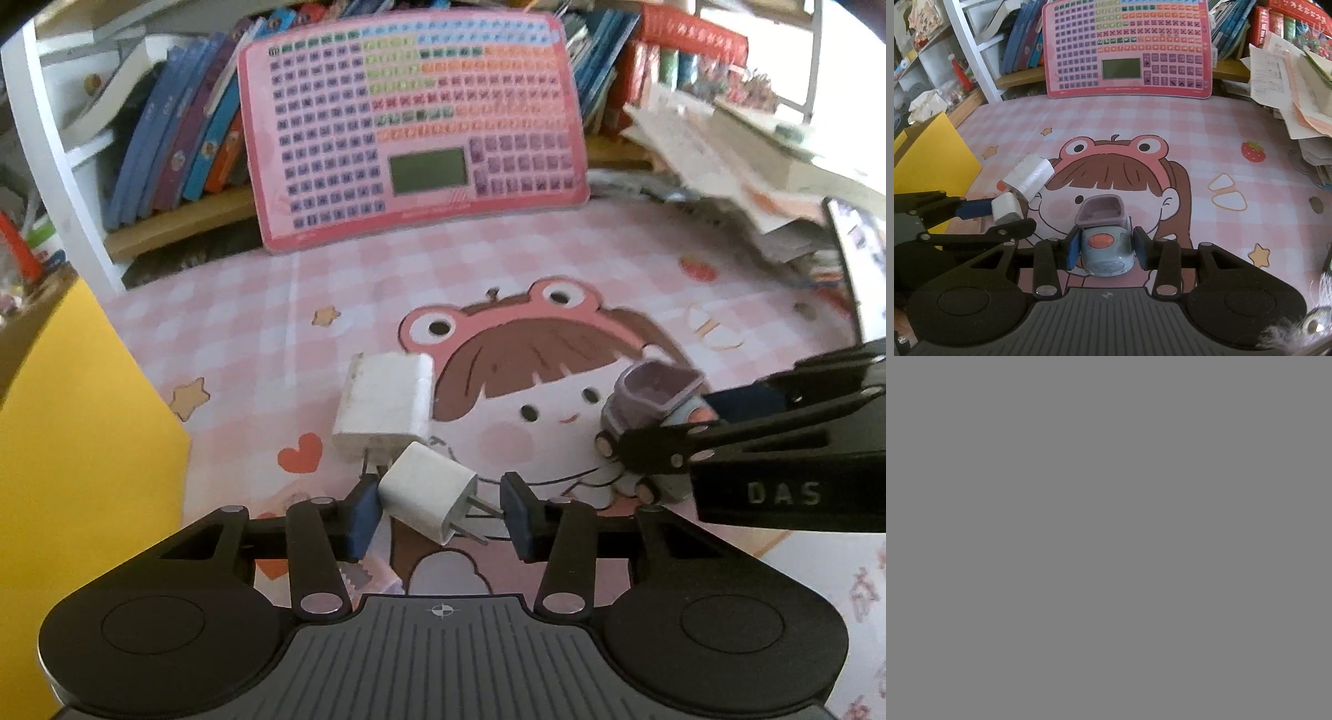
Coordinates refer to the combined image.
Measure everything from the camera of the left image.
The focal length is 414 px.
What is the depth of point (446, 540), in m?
0.14
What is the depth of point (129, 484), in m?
0.14
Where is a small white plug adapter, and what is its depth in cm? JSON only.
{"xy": [429, 491], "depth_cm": 13.8}
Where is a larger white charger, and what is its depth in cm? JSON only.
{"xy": [386, 409], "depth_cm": 18.8}
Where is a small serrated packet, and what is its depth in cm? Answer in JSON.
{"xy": [360, 576], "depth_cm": 14.8}
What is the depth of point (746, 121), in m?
0.27
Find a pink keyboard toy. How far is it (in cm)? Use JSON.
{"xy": [412, 128], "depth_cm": 31.8}
